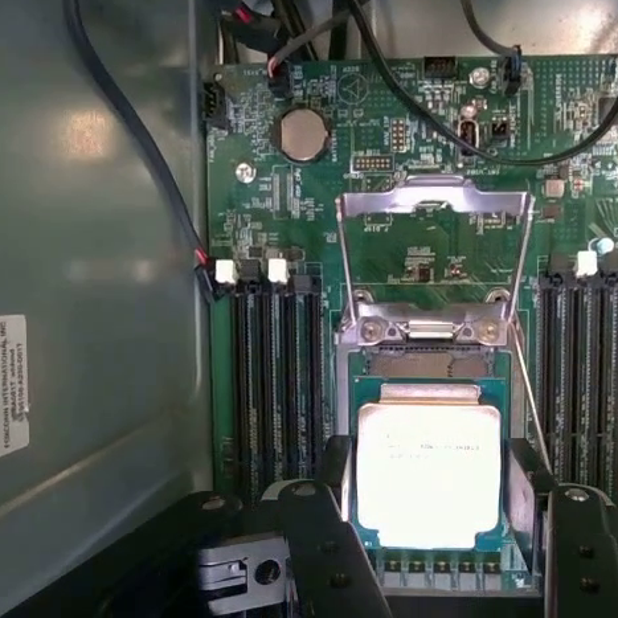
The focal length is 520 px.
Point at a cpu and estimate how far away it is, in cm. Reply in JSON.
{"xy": [429, 469], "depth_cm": 14.1}
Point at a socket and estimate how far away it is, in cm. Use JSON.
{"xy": [429, 361], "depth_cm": 20.7}
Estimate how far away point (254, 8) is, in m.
0.225
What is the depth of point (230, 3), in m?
0.165
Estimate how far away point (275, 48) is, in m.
0.184
